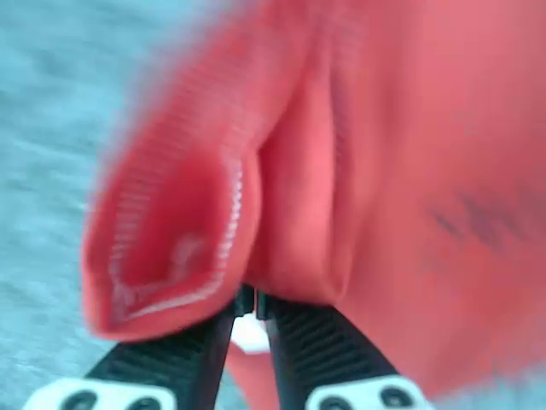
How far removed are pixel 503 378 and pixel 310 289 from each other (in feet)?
0.423

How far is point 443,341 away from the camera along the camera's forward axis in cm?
16.6

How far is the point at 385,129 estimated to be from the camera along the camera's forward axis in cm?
12.4

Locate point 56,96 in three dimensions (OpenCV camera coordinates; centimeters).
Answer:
(-7.5, -3.6, 12.8)

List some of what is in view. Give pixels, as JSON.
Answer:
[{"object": "red shirt", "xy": [383, 171]}]

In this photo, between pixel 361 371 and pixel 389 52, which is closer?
pixel 361 371

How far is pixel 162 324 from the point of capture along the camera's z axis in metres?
0.097

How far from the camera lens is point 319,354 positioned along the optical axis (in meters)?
0.089

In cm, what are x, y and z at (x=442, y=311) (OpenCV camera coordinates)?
(6.7, 4.4, 15.9)

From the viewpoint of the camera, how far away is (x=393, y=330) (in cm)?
16.5

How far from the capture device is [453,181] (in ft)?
0.435

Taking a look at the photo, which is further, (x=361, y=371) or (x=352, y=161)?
(x=352, y=161)

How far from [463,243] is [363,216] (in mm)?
40

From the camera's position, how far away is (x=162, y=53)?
0.119 meters

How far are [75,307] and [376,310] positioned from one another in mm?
135

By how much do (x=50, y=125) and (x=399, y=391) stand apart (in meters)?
0.135

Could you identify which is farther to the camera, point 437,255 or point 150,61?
point 437,255

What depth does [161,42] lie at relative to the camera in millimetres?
118
